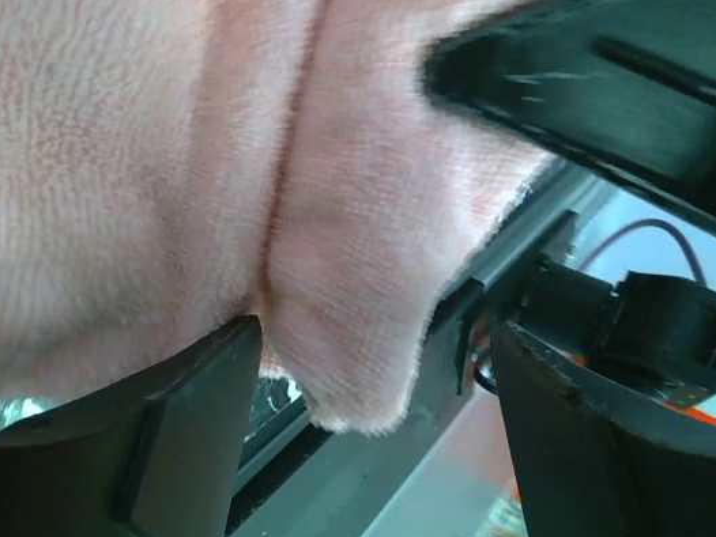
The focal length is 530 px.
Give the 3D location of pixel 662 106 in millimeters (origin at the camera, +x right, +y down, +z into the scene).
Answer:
(65, -35, 110)

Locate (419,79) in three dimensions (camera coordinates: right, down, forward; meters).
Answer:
(0.014, -0.042, 0.116)

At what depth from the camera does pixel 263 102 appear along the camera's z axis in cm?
11.6

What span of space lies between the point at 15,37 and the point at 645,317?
0.36 metres

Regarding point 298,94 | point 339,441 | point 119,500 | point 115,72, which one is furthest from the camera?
point 339,441

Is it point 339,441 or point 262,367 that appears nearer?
point 262,367

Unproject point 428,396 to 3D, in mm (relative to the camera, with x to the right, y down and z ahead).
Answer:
(47, 85, 353)

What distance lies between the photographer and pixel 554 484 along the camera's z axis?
0.10 metres

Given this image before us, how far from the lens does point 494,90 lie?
0.12 meters

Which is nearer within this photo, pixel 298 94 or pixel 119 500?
pixel 119 500

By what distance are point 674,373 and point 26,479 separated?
357 millimetres

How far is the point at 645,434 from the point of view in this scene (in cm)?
7.0

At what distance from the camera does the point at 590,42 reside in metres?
0.11

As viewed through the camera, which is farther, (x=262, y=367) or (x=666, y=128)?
(x=262, y=367)

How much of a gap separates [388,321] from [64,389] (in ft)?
0.25

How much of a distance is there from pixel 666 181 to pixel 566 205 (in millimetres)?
349

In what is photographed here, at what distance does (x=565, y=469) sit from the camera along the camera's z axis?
0.297 ft

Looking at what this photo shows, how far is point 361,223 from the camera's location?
0.411 feet

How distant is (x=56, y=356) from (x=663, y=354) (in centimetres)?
33.6

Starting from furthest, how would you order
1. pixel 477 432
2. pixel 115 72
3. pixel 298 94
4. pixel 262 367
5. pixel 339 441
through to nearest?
pixel 477 432
pixel 339 441
pixel 262 367
pixel 298 94
pixel 115 72

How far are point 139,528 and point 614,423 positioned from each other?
0.232 ft

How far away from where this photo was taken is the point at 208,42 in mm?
108

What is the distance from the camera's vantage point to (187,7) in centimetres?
10.1
